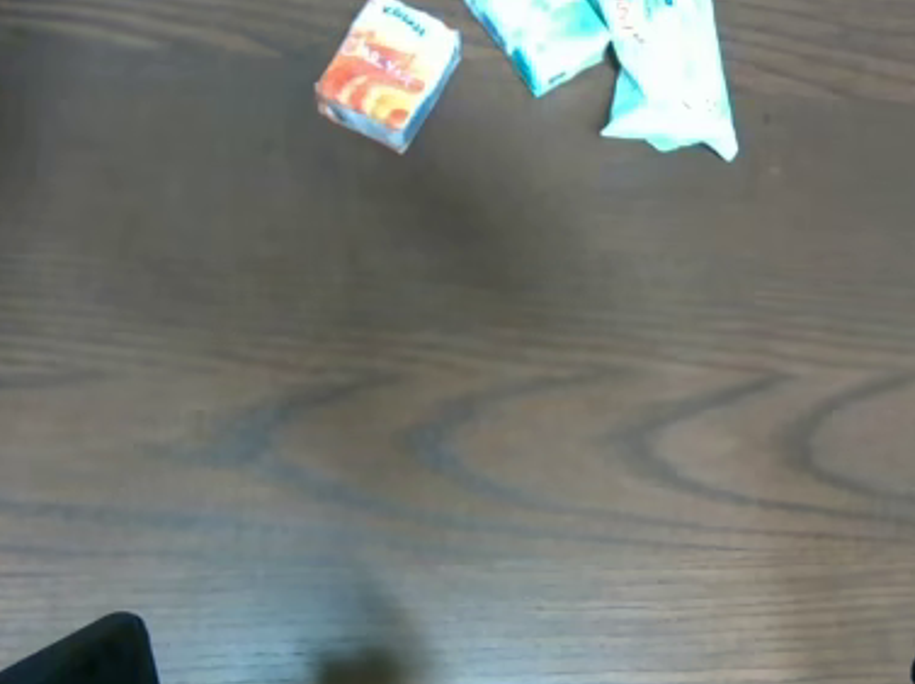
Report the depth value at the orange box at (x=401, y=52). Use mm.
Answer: 421 millimeters
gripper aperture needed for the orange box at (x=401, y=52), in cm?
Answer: 5.5 centimeters
